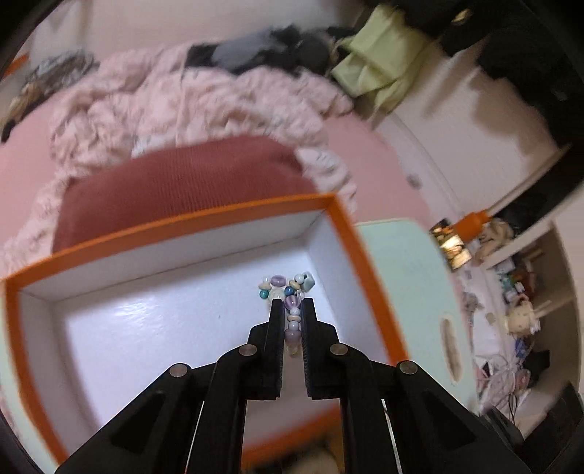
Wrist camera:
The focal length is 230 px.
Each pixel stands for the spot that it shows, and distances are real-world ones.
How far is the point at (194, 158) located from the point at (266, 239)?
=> 128 mm
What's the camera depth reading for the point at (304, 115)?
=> 512 mm
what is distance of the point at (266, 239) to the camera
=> 173 mm
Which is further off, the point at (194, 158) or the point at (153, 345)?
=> the point at (194, 158)
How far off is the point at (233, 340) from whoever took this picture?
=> 150 mm
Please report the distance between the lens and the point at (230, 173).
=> 214 mm
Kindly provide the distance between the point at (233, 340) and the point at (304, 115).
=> 553 mm
